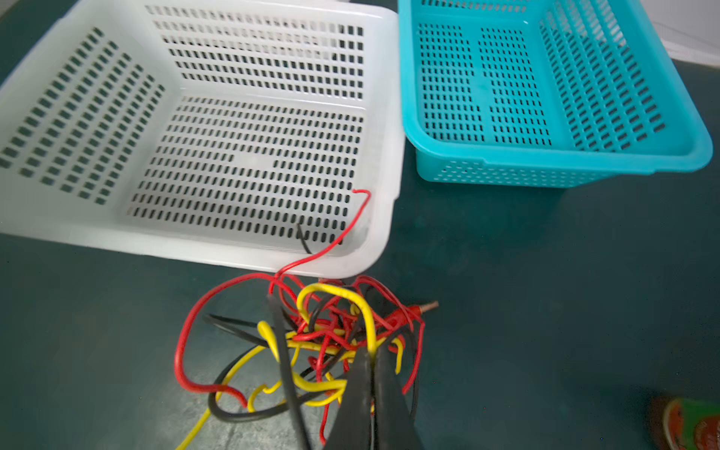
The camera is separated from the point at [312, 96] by 34 centimeters.
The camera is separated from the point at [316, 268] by 17 centimeters.
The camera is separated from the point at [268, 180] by 30 centimeters.
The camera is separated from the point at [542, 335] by 25 centimeters.
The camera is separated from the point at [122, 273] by 27 centimeters.
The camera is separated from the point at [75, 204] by 26 centimeters.
